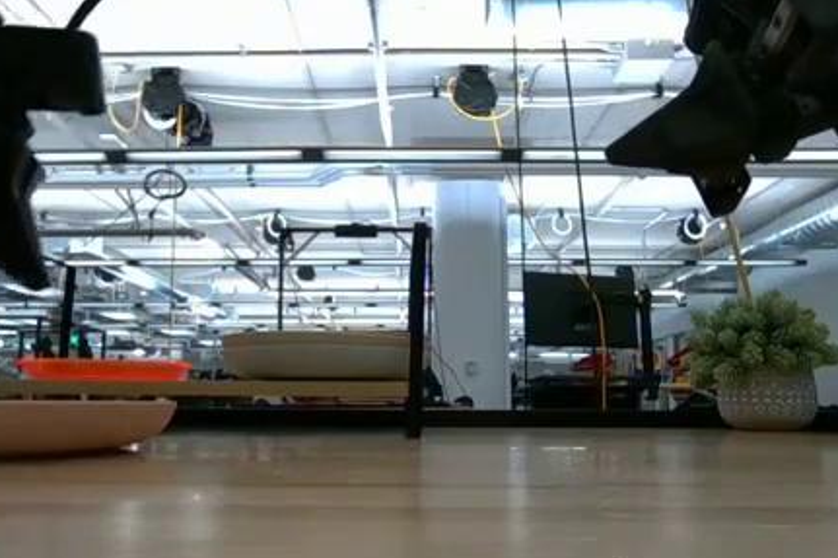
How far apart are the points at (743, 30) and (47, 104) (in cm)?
40.8
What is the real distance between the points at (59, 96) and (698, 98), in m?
0.362
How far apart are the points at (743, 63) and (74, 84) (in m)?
0.358
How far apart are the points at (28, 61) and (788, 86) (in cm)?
40.2
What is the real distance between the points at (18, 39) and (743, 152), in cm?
41.5
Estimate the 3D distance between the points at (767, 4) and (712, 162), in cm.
9.0
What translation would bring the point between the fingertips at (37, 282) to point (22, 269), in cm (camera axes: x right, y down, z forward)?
0.0, -0.6, -1.5
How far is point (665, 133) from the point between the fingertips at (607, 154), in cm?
3.4
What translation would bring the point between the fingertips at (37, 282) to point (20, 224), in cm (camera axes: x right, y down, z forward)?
0.2, -2.9, -2.0
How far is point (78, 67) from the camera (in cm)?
33.7
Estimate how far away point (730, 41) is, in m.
0.388
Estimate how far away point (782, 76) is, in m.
0.343
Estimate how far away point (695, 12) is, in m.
0.396
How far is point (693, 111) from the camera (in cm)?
36.2
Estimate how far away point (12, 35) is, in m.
0.326
